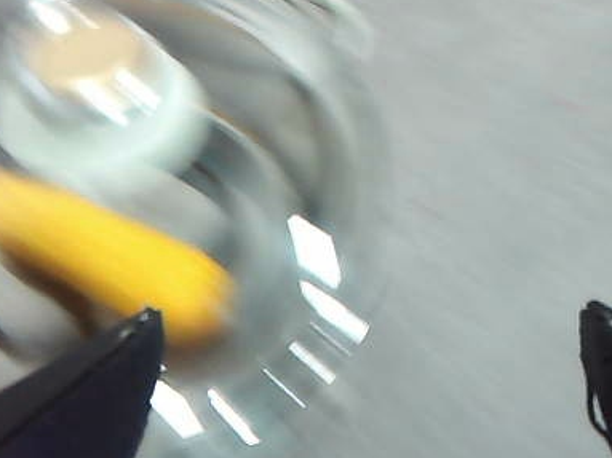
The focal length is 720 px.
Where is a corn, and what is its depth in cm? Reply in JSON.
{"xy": [98, 256], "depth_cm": 32.2}
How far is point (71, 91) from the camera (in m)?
0.244
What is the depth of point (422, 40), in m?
0.558
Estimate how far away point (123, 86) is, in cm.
25.1
